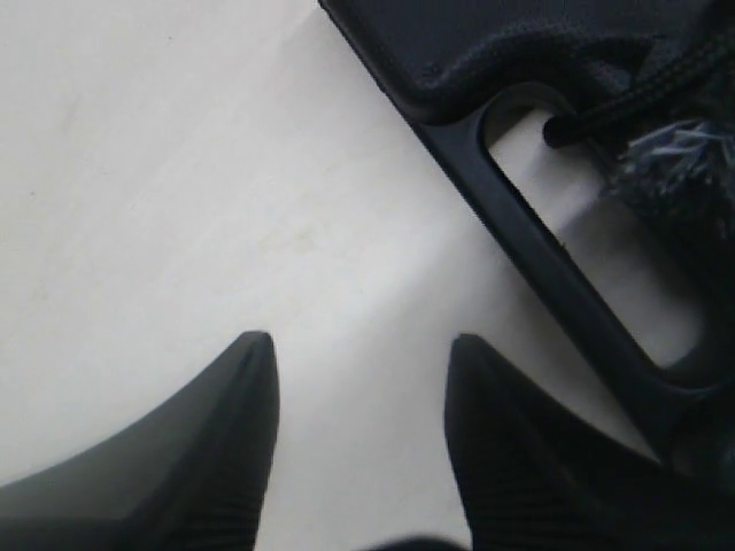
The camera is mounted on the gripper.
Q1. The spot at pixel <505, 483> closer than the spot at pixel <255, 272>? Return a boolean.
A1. True

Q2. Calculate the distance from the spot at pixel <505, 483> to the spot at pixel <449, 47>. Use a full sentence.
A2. distance from the spot at pixel <505, 483> to the spot at pixel <449, 47> is roughly 4.7 inches

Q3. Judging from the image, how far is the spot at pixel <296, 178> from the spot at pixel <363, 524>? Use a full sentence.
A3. Measured in 3D, the distance from the spot at pixel <296, 178> to the spot at pixel <363, 524> is 5.4 inches.

